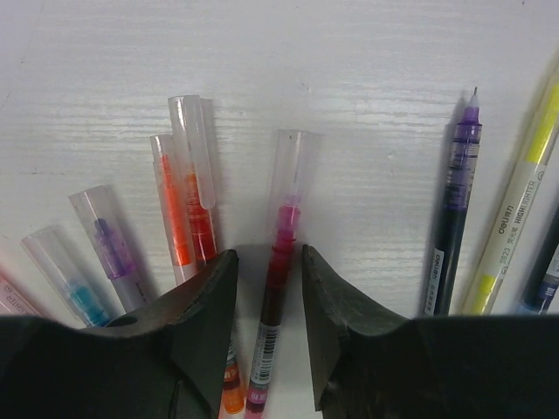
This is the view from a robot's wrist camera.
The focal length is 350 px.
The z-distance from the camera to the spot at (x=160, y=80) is 13.5cm.
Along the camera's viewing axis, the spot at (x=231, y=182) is 14.3cm out.
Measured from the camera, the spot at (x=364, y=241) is 14.8cm away.
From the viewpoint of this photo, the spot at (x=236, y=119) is 13.8cm away.
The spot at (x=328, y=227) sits 14.6cm from the camera.
